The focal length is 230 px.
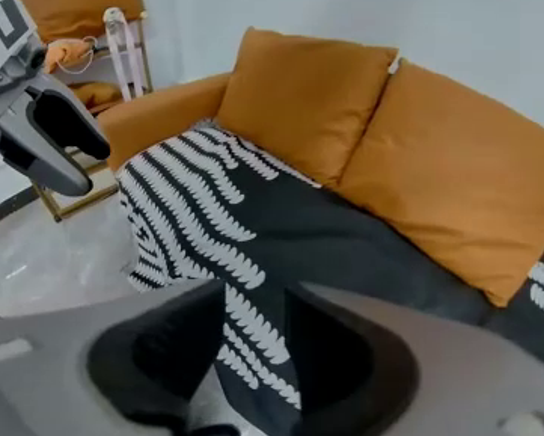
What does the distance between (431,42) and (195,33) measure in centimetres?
105.9

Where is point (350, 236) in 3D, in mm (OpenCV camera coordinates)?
(172, 43, 500)

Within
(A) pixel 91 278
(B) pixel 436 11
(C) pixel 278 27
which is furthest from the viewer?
(A) pixel 91 278

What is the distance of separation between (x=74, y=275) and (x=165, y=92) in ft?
2.715

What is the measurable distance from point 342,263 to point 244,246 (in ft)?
0.650

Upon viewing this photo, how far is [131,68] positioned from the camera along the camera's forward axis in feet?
2.395

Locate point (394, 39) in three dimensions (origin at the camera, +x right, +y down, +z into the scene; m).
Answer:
(0.341, -0.453, 0.452)

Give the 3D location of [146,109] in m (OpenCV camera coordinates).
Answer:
(-0.397, -0.330, 0.599)

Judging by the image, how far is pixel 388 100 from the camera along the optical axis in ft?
1.512

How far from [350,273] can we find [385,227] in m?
0.164

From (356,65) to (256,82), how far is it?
29.9 cm

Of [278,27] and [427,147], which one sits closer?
[427,147]

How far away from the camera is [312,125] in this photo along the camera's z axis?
555 mm

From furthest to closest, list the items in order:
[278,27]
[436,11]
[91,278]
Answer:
[91,278] → [278,27] → [436,11]

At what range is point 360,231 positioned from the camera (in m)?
0.511

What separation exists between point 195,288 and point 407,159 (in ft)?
1.672

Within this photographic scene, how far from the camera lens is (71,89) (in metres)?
0.657

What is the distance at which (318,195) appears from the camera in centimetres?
57.4

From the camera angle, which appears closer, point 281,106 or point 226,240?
point 226,240

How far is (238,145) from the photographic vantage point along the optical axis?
68.5cm

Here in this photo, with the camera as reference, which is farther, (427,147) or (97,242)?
(97,242)

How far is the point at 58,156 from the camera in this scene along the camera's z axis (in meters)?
0.134

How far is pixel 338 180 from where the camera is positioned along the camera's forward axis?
1.888 feet
